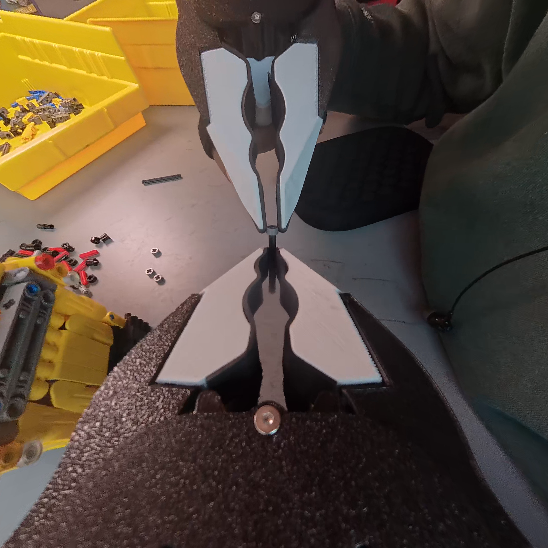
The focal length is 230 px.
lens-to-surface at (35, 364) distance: 0.10 m
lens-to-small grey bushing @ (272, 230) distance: 0.14 m
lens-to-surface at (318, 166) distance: 0.25 m
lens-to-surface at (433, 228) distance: 0.19 m
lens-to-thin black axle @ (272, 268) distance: 0.14 m
